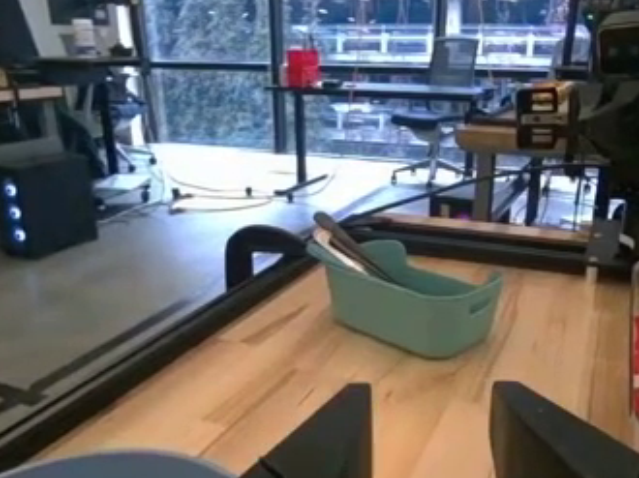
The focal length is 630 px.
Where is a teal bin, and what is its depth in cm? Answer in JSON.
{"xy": [428, 316], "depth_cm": 49.8}
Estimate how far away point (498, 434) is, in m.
0.100
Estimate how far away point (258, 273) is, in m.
0.665
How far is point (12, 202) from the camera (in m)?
3.249
